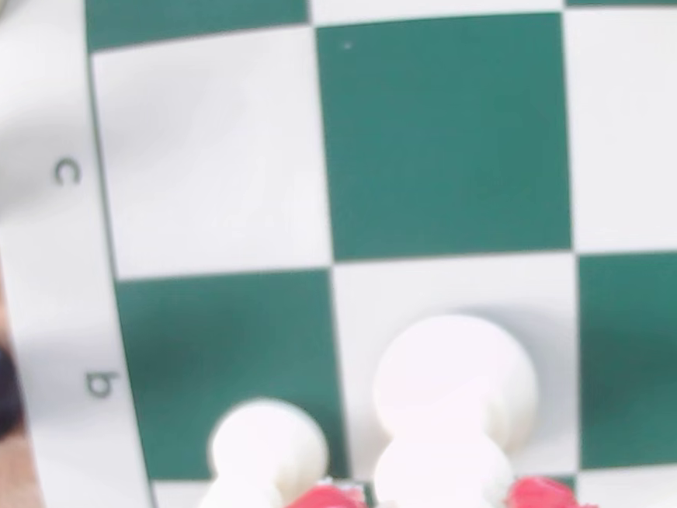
Report the point-to-point distance between point <252, 311> and point <362, 45>. Use centimeters. Roughly is fine. Answer in a sentence.
Answer:
The distance is about 5 centimetres.
Camera distance of point <223, 337>? Use centimeters. Roughly is fine. Tell me briefly.
Answer:
Approximately 16 centimetres.
For this image, determine the depth of point <252, 311>. Use centimeters. Roughly is fine. Answer in a sentence.
Answer:
Point <252, 311> sits about 15 centimetres away.
depth of point <362, 45>
Use centimeters. Roughly is fine. Tell me briefly.
Answer:
14 centimetres.
What depth does the camera see point <648, 171> at? Use centimeters. Roughly is fine. Tell me briefly.
Answer:
Approximately 14 centimetres.
what depth is point <254, 447> at
Use centimeters. Roughly is fine. Tell me briefly.
Answer:
Depth: 15 centimetres.
What's the camera depth reading for point <163, 204>? Use centimeters. Roughly is fine. Answer in a sentence.
Answer:
It's 15 centimetres away.
At what distance from the camera does point <543, 101> appear? Use centimeters. Roughly is fine. Answer in a sentence.
Answer:
The depth is 14 centimetres.
